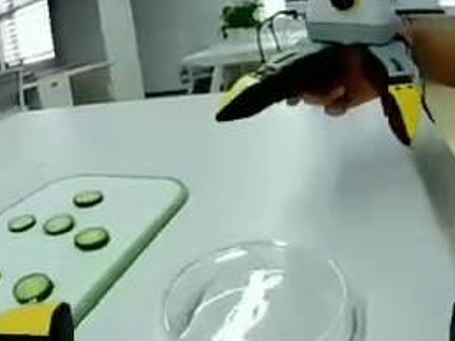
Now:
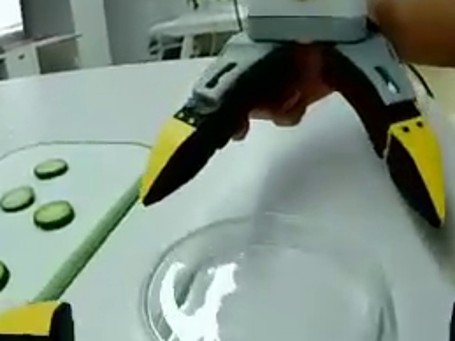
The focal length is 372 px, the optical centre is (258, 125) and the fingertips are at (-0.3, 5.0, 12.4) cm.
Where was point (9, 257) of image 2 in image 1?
[53, 272]
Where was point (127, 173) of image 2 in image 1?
[157, 203]
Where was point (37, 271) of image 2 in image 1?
[77, 284]
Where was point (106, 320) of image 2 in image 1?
[134, 323]
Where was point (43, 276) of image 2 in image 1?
[81, 288]
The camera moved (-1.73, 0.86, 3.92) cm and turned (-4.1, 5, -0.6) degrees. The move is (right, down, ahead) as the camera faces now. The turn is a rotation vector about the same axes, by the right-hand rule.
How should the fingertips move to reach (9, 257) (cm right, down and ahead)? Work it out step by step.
Same point in image 1: (53, 272)
Lens distortion: too large to triangulate
Depth by eye ≈ 18.0 cm
Right of the camera ≈ -15.2 cm
Down from the camera ≈ 8.1 cm
From the fingertips = (right, down, depth) − fingertips = (-15.2, 8.1, 18.0) − (-0.3, 5.0, 12.4) = (-14.9, 3.1, 5.6) cm
Is that point where the fingertips would close? no
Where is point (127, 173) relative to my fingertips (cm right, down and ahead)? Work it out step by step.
Same point in image 1: (157, 203)
Lens distortion: small
With the camera's turn undone = (157, 203) rotated by (4.1, -5, 0.6) degrees = (122, 176)
Parallax in x = 122 − 127 = -5 px, too small to triangulate
Depth by eye ≈ 28.5 cm
Right of the camera ≈ -10.6 cm
Down from the camera ≈ 3.8 cm
From the fingertips = (right, down, depth) − fingertips = (-10.6, 3.8, 28.5) − (-0.3, 5.0, 12.4) = (-10.3, -1.2, 16.1) cm
Is that point where the fingertips would close? no
